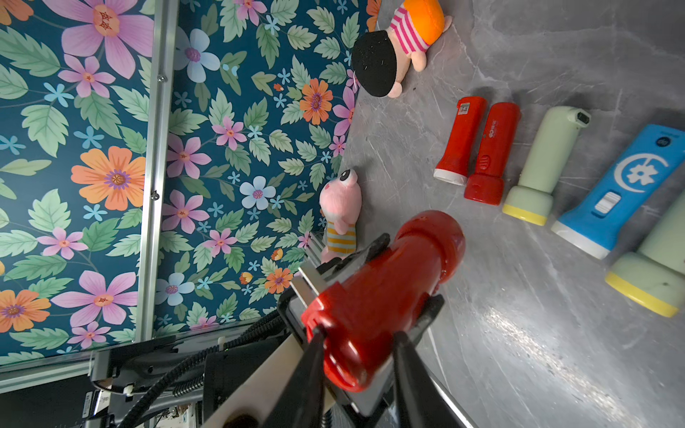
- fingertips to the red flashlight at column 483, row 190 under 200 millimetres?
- no
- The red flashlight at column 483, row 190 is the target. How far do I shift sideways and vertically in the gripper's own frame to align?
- right: 162 millimetres, down: 30 millimetres
